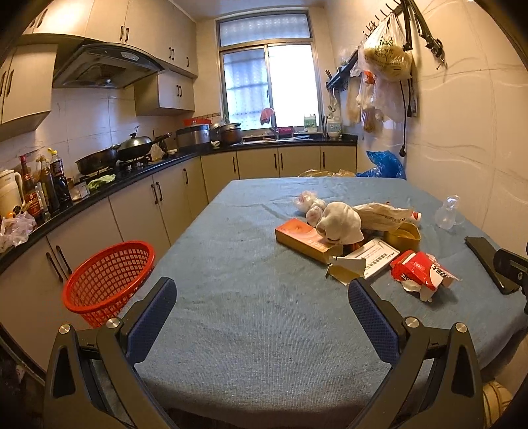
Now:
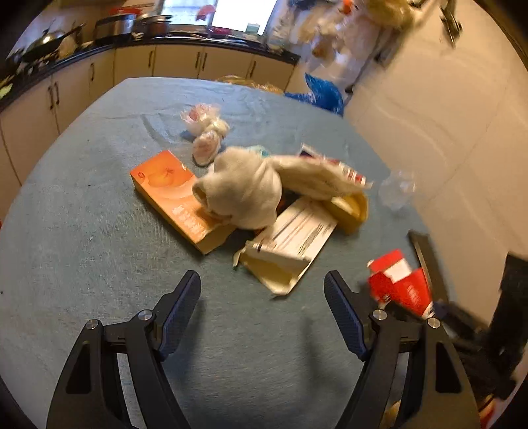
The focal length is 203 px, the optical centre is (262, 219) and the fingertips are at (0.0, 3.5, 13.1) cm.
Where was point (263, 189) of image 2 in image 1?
[350, 216]
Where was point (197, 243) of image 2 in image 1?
[324, 254]
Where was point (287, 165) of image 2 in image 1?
[360, 208]
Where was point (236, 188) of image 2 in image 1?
[337, 218]
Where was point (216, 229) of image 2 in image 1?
[333, 247]
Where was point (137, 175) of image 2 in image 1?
[281, 229]
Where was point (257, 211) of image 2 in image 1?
[350, 230]
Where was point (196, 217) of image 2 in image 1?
[320, 243]
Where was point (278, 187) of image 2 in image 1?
[357, 216]
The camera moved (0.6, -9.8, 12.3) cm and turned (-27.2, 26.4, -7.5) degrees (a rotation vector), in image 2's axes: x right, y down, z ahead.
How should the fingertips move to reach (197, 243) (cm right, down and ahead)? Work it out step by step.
Match in image 1: (324, 254)
Lens distortion: small
Corrected for the turn = (324, 254) rotated by (27.2, -26.4, 7.5) degrees = (229, 156)
Parallax in y = 156 - 243 = -87 px
Pixels from centre = 156 - 219 = -63 px
Depth = (focal length * move down - pixels from centre * move ahead) / parallax = (203 * (-9.8) - (-63) * 12.3) / (-87) = (-1989.4 - (-774.9)) / (-87) = -1214.5 / (-87) = 14.0 cm
Right of the camera ≈ -4.7 cm
Down from the camera ≈ 1.7 cm
Offset = (right, down, depth) - fingertips = (-4.7, 1.7, 14.0) - (0.0, 3.5, 13.1) = (-4.7, -1.8, 0.9) cm
Between the fingers? maybe
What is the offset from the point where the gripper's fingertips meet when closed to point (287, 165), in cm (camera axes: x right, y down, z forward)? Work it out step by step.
Match in image 1: (360, 208)
Lens distortion: too large to triangulate
Depth ≈ 16.8 cm
Right of the camera = (x - centre x) * depth / focal length = (287 - 262) * 16.8 / 203 = 2.1 cm
Down from the camera = (y - centre y) * depth / focal length = (165 - 219) * 16.8 / 203 = -4.5 cm
Offset = (right, down, depth) - fingertips = (2.1, -4.5, 16.8) - (0.0, 3.5, 13.1) = (2.1, -8.0, 3.7) cm
Between the fingers? no
